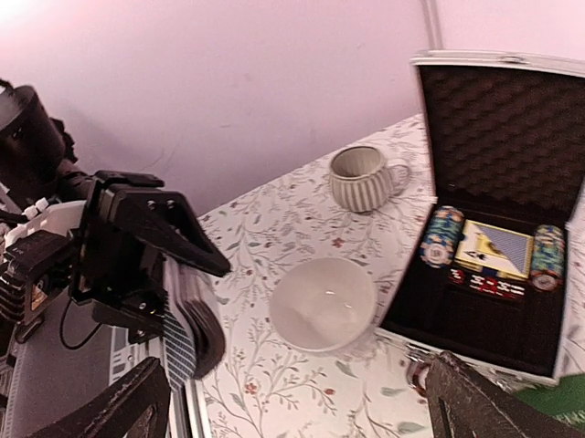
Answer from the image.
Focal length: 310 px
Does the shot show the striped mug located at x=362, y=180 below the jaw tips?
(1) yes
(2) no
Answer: (2)
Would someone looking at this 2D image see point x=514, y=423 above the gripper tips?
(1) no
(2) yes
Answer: (1)
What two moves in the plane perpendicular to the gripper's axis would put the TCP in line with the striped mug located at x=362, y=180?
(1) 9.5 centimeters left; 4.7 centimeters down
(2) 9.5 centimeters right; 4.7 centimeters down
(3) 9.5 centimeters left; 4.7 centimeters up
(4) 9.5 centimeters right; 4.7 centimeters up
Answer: (2)
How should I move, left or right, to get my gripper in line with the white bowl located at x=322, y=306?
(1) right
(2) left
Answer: (1)
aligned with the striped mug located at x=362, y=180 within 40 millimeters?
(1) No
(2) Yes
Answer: (1)
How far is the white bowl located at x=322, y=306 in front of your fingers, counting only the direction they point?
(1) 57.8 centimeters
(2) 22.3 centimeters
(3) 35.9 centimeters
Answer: (2)
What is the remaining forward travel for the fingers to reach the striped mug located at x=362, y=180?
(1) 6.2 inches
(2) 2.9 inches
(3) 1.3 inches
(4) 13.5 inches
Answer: (4)
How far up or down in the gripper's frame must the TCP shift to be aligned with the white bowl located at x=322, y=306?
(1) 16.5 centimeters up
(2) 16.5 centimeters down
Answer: (2)
